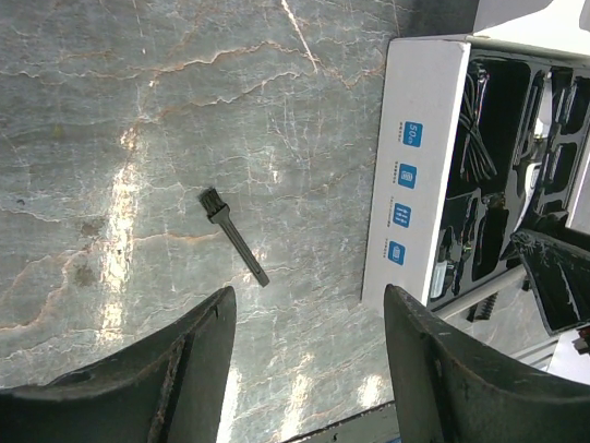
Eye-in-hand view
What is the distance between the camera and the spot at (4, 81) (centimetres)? ~17.4 centimetres
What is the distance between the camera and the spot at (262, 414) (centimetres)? ~32.7 centimetres
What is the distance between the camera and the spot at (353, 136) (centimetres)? ~30.0 centimetres
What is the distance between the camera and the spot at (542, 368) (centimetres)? ~79.8 centimetres
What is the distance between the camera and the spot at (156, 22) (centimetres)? ~20.1 centimetres
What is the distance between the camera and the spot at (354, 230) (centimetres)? ~33.1 centimetres
